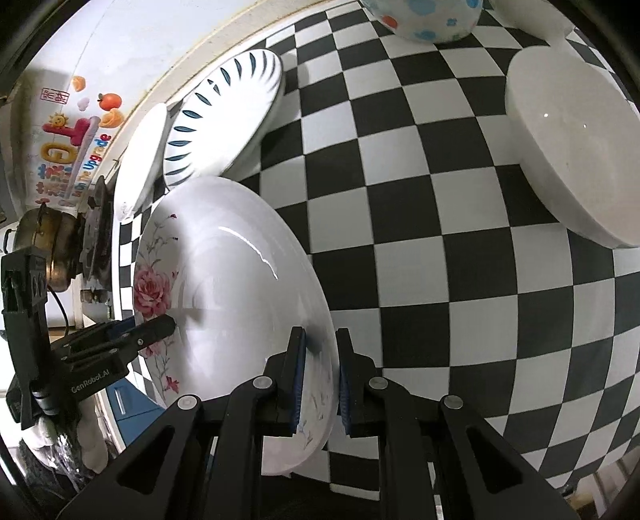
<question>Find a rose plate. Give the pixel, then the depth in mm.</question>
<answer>(232, 303), 161 millimetres</answer>
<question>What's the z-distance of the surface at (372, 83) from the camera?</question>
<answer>around 145 millimetres</answer>
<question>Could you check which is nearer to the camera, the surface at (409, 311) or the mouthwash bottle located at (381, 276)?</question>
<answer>I can't spot any mouthwash bottle.</answer>
